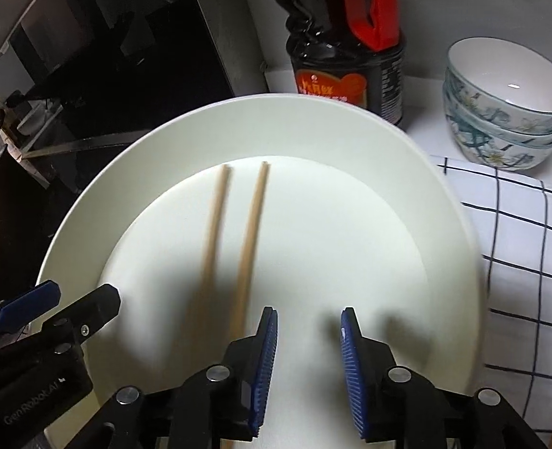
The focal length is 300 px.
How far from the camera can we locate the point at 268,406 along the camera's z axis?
0.485 feet

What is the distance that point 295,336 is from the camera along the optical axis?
0.550ft

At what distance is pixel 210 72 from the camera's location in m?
0.278

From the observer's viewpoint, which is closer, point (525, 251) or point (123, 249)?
point (525, 251)

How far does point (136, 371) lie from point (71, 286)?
0.313 ft

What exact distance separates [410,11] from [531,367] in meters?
0.328

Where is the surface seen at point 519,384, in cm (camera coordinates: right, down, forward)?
(15.8, 10.2, 12.3)

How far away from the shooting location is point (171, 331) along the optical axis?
190mm

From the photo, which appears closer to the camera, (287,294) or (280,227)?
(287,294)

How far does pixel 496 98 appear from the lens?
14.9 centimetres

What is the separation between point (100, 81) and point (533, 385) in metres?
0.568

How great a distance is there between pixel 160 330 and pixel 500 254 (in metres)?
0.258

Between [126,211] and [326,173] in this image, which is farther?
[126,211]

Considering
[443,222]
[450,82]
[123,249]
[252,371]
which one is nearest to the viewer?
[252,371]

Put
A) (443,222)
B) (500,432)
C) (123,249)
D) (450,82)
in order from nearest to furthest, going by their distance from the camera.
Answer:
(500,432) < (443,222) < (450,82) < (123,249)

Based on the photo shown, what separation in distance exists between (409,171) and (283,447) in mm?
175

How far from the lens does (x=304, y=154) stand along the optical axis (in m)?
0.235

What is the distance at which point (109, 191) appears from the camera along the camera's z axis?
0.233 m

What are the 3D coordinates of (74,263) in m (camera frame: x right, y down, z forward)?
(-0.175, 0.029, 0.212)

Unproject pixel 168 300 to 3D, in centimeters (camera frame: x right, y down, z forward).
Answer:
(-8.1, 5.4, 20.4)

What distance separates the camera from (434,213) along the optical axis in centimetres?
14.2

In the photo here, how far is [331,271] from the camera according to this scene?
0.185 m

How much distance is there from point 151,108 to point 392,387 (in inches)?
15.83
